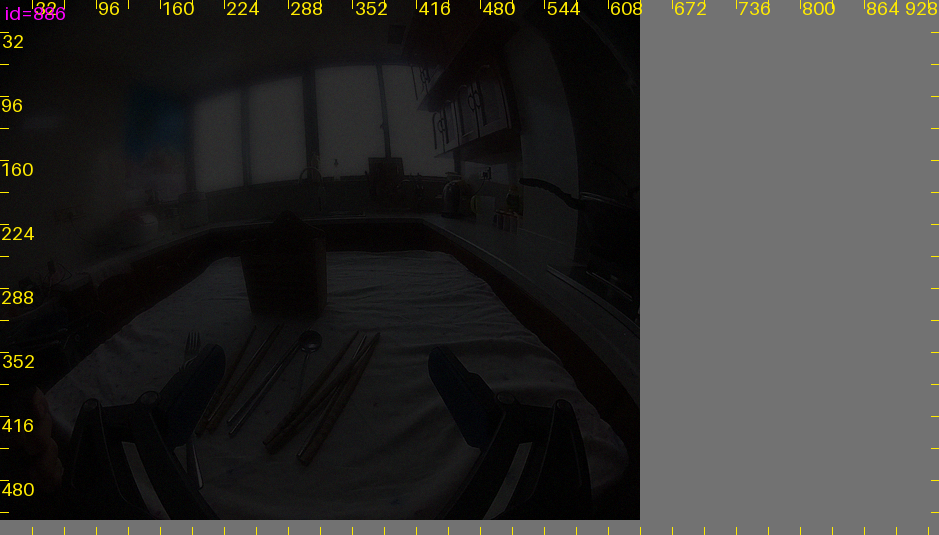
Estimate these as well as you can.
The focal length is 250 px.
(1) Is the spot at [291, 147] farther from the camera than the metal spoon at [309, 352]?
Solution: Yes.
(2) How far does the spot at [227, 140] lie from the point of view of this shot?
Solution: Roughly 202 cm.
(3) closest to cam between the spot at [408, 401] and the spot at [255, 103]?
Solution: The spot at [408, 401].
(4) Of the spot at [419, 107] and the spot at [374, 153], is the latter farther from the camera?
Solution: Yes.
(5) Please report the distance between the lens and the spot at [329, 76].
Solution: Roughly 172 cm.
